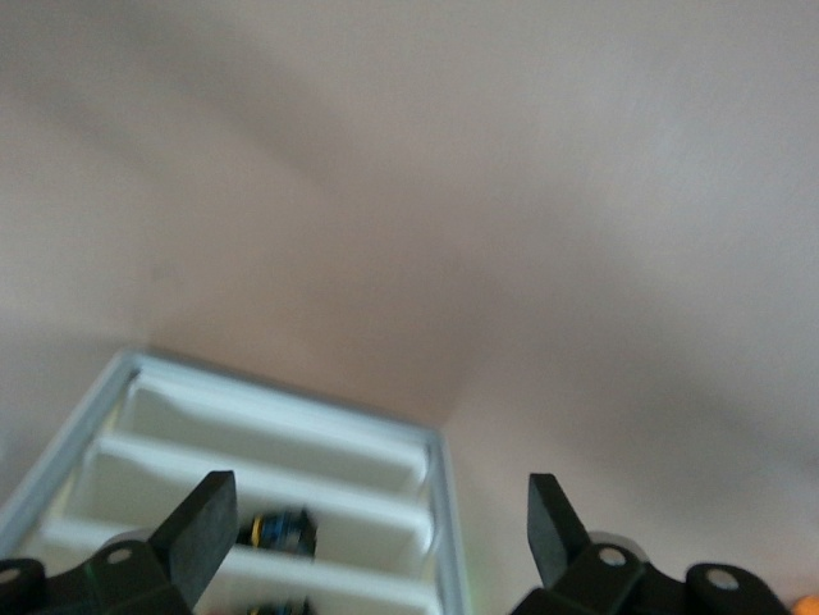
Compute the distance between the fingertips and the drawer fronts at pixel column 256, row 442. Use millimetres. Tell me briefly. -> Roughly 295 mm.
